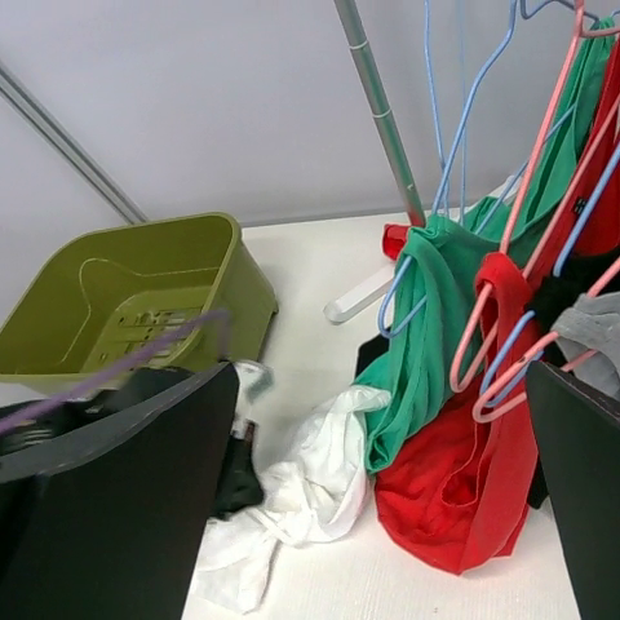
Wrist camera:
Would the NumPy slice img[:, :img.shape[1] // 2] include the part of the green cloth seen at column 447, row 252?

No.

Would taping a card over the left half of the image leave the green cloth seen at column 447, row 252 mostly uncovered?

Yes.

